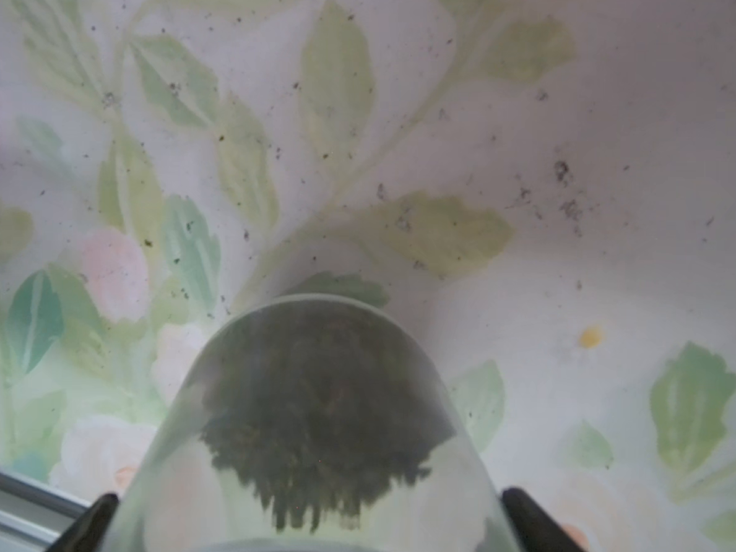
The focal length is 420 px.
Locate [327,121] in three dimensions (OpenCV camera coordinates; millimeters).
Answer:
(-15, -49, 140)

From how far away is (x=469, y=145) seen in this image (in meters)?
0.143

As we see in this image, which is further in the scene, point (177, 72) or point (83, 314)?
point (83, 314)

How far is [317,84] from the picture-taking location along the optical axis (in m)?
0.136

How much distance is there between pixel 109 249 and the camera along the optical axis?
0.507 ft

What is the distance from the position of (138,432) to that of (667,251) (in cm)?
22.4

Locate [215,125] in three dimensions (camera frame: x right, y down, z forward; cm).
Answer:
(-5.5, -4.9, 14.0)

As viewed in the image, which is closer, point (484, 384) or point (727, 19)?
point (727, 19)

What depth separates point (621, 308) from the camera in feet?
0.533

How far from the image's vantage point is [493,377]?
17.2cm

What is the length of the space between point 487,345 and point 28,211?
188mm

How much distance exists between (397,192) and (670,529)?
178 mm

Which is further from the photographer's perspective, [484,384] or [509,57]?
[484,384]

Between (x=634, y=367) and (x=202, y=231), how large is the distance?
0.169 m

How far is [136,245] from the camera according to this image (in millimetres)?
154

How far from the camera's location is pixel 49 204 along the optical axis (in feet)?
0.486

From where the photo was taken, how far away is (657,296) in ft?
0.527
